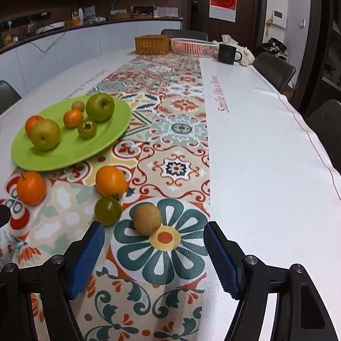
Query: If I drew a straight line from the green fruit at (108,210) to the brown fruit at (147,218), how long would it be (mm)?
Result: 37mm
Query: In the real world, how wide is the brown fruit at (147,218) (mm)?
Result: 27mm
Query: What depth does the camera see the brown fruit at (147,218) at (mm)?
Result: 153mm
